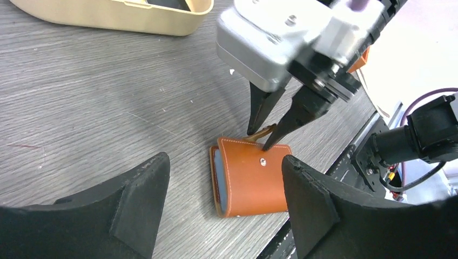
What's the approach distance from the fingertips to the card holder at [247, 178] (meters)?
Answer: 0.028
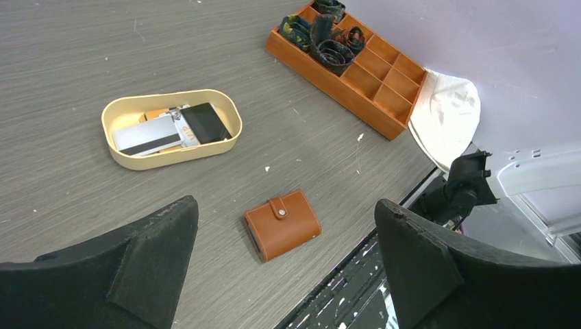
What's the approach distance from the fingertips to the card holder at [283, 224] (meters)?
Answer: 0.129
